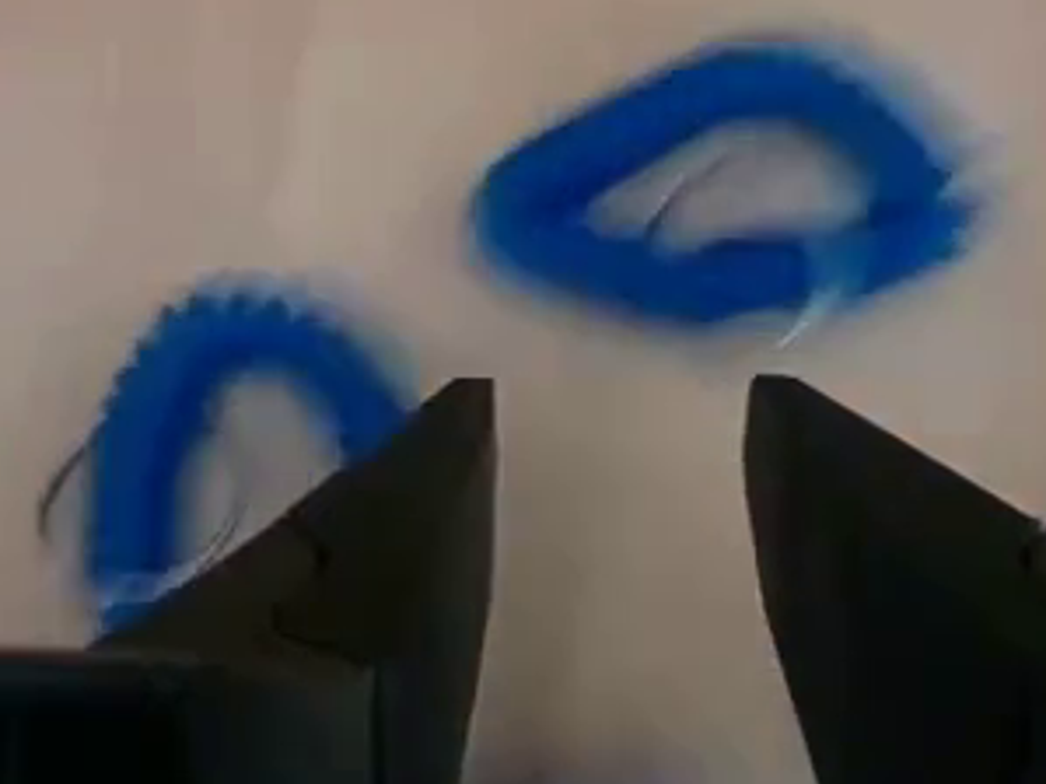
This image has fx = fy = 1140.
Input: Along its longest axis, how long is the blue spring keychain @ (750, 82)? Give it in centimeters. Format: JSON
Output: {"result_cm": 5.3}
Input: the blue spring keychain @ (750, 82) how wide
Give it in centimeters. Format: JSON
Output: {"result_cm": 3.4}
